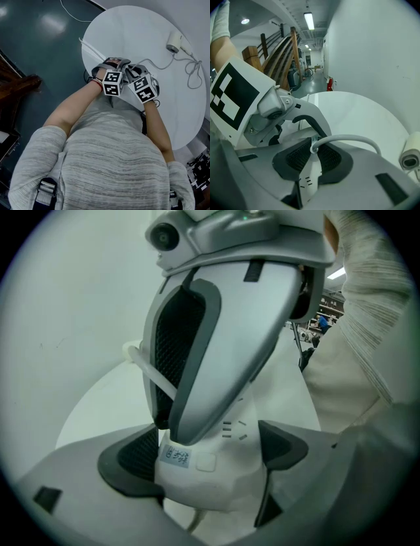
> Relative to the spot at pixel 215,287, how far back does the spot at pixel 131,339 sit?
Options: 11.2 in | 24.0 in | 5.2 in
11.2 in
> The spot at pixel 299,414 — depth?
Options: 2.5 in | 0.9 in | 1.5 in | 4.2 in
4.2 in
> What's the as-the-crow-flies distance from the spot at pixel 299,414 to the spot at pixel 183,309?
Options: 7.5 in | 4.3 in
7.5 in
> Checking: how far is the spot at pixel 165,372 from my camera right now?
Options: 3.5 in | 6.0 in | 1.1 in | 2.0 in
3.5 in
> Estimate the distance from the camera to the spot at pixel 167,450.
Options: 3.6 in | 2.4 in
2.4 in
> how far is it the spot at pixel 162,291 to the spot at pixel 165,372
Options: 3.2 in | 6.7 in | 14.3 in | 30.5 in
3.2 in
> distance from camera to the spot at pixel 162,291?
Options: 4.6 in | 2.9 in
2.9 in
> Depth of the spot at pixel 183,309 from the viewer?
Options: 0.8 in | 3.1 in | 1.6 in
3.1 in
